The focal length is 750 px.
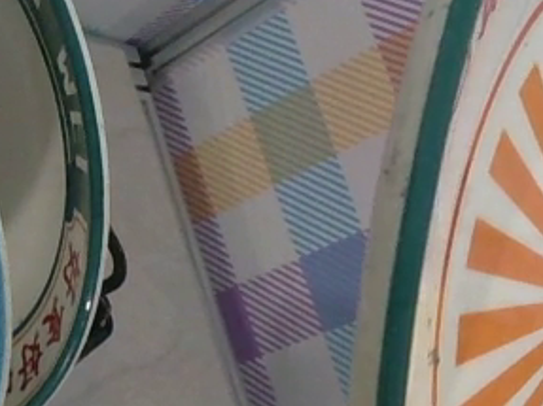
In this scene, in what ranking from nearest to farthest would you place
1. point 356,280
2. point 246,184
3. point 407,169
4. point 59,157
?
point 407,169 → point 59,157 → point 356,280 → point 246,184

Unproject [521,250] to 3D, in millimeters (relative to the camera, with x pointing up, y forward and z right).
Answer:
(-7, 111, 38)

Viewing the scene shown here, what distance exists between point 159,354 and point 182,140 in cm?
30.4

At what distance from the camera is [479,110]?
0.097 meters

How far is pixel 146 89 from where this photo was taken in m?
0.897

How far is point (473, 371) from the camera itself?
0.337 ft

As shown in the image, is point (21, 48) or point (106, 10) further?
point (106, 10)

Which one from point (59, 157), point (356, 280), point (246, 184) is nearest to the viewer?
point (59, 157)

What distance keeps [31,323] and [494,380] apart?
15.1cm

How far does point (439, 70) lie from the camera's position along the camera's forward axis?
2.90 inches

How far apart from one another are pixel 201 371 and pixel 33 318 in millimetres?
551

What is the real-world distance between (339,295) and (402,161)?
0.739m

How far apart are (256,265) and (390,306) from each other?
2.613 ft

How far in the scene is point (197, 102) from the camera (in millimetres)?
913

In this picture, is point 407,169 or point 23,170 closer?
point 407,169

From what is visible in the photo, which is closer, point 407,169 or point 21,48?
point 407,169

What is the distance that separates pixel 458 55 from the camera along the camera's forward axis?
0.243ft

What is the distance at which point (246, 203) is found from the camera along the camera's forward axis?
87.3 cm

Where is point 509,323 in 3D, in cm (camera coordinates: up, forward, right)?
(-1.8, 11.0, 3.6)

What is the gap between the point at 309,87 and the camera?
0.826 m

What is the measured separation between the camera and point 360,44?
0.791 metres

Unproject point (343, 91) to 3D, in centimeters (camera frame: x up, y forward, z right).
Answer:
(11.9, 80.3, 7.9)

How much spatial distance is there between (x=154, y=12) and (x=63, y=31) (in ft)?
2.278
